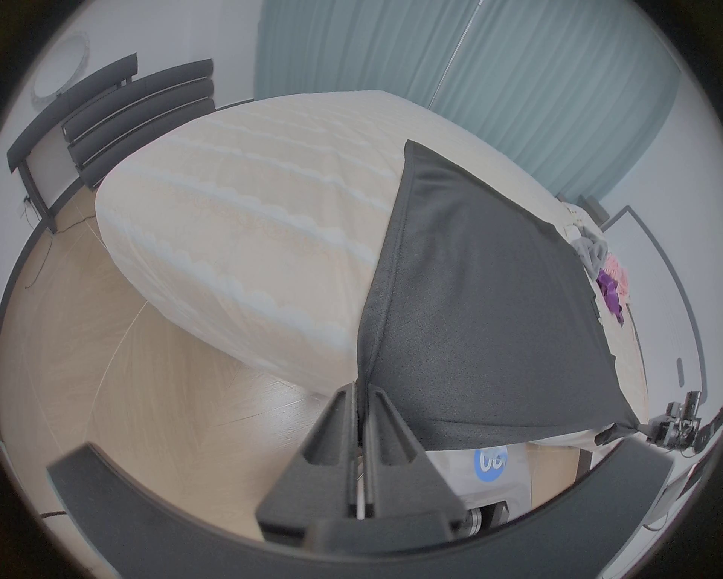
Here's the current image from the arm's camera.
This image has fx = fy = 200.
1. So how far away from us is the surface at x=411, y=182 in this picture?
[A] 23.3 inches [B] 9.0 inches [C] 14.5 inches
B
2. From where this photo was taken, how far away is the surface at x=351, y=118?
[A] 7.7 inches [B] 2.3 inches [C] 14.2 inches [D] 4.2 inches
C
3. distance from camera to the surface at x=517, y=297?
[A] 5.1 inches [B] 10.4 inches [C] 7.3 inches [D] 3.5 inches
C
